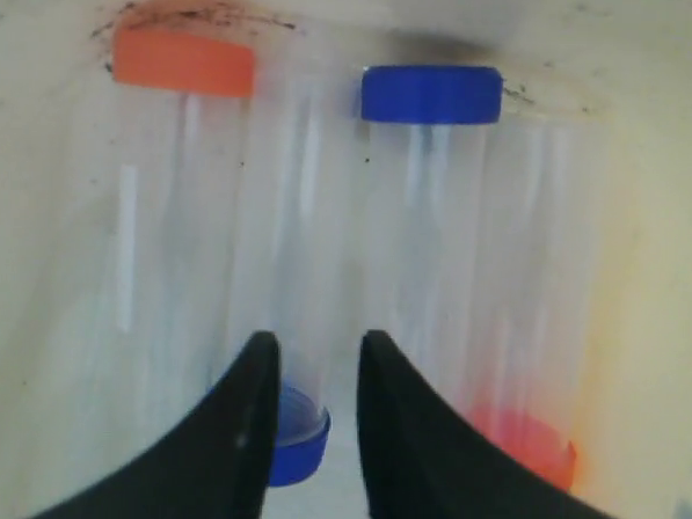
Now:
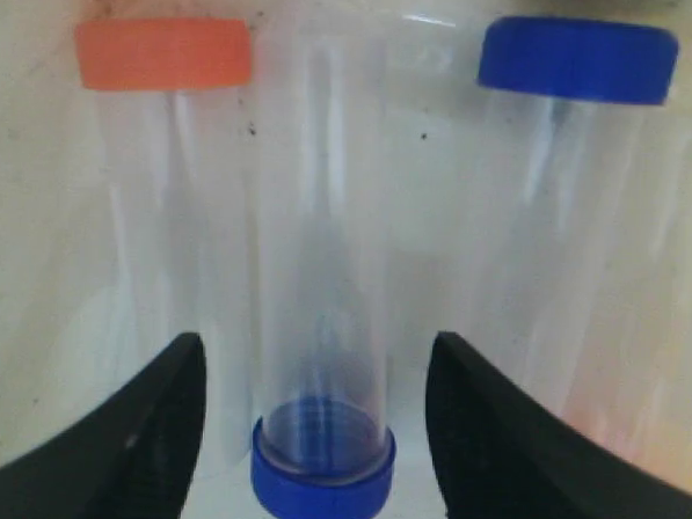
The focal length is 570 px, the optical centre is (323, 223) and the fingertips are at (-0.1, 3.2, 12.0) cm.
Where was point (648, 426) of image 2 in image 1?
[530, 403]
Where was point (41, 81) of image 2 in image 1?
[61, 100]
